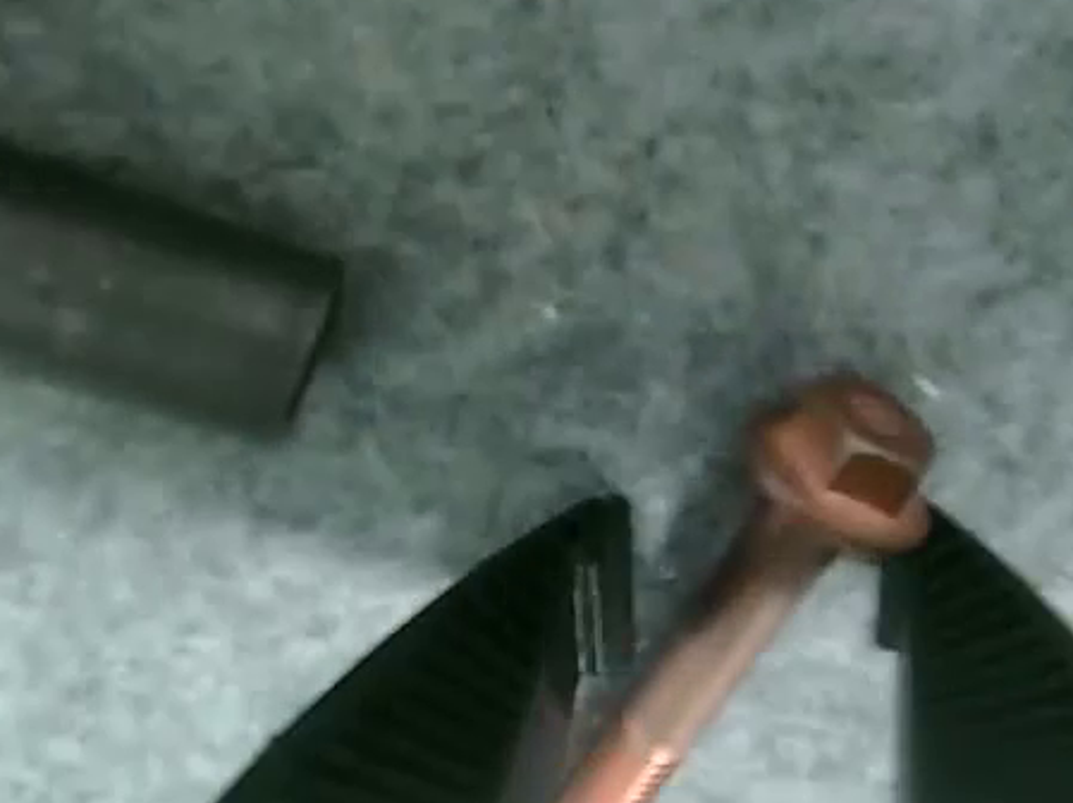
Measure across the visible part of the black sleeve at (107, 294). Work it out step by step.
Real span ≈ 1.6 cm
Edges: (76, 377), (146, 191)
Span in the image = √((146 - 76)² + (377 - 191)²) = 199 px
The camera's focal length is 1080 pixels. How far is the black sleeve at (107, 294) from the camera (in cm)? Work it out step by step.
Depth = focal length · real span / span in the image = 1080 · 1.6 / 199 = 8.7 cm
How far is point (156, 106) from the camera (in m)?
0.09
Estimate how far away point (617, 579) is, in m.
0.12
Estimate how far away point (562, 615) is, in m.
0.11
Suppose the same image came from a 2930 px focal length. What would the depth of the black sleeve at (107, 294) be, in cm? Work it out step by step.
Depth = focal length · real span / span in the image = 2930 · 1.6 / 199 = 23.6 cm
